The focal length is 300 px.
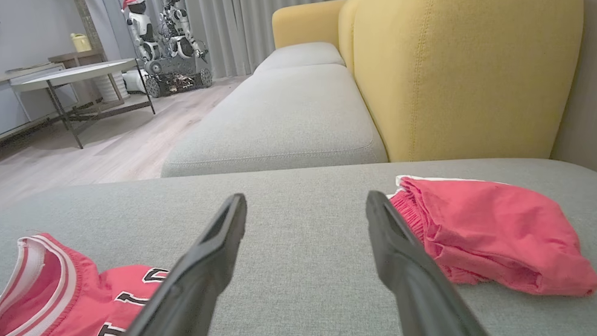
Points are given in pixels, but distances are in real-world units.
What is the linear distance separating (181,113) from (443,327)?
8.778 ft

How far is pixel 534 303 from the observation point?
0.792 feet

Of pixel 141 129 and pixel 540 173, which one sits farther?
pixel 141 129

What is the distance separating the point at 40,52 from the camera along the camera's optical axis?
2.620m

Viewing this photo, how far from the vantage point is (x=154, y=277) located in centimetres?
27.7

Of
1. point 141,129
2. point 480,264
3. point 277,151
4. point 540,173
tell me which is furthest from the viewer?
point 141,129

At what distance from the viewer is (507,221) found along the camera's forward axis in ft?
0.945

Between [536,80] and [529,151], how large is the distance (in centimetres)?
14.1

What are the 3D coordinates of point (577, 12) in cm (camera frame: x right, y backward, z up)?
(45.8, -46.9, 25.5)

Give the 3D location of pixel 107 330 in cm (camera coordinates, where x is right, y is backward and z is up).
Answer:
(-15.1, -22.8, -12.9)

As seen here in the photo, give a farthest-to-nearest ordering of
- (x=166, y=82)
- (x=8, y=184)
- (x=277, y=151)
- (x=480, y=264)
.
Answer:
(x=166, y=82) > (x=8, y=184) > (x=277, y=151) > (x=480, y=264)

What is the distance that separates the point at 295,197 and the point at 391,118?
0.365 metres

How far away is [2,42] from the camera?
2.298 metres

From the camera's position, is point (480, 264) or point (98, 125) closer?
point (480, 264)

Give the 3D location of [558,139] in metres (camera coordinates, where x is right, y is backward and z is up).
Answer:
(0.518, -0.577, 0.058)

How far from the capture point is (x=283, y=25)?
110.61 inches

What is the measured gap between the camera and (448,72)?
525 mm

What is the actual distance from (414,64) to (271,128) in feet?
1.207

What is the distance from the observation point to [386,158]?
0.703 metres

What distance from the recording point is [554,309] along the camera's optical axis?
23.5 cm

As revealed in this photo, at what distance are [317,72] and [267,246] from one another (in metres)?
1.167

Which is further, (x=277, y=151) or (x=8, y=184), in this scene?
(x=8, y=184)

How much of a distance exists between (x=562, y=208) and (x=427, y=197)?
19.6 centimetres
